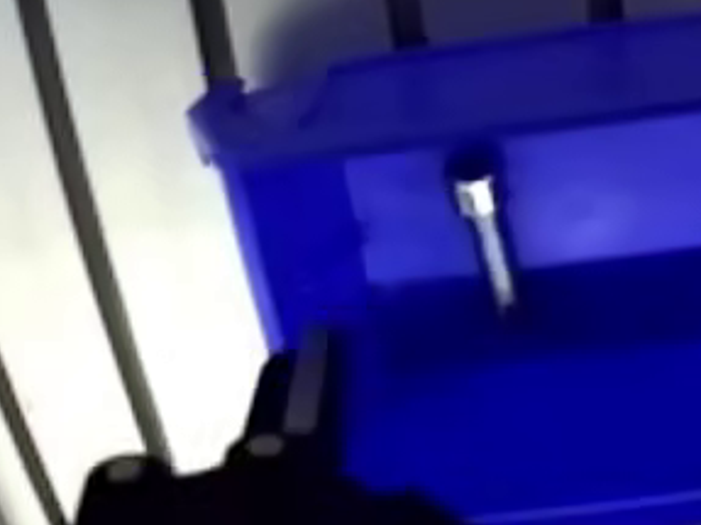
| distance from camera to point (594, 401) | 8.9 inches |
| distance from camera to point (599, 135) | 9.1 inches |
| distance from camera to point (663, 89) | 6.5 inches |
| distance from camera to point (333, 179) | 9.4 inches |
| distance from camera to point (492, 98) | 7.0 inches |
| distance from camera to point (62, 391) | 11.5 inches |
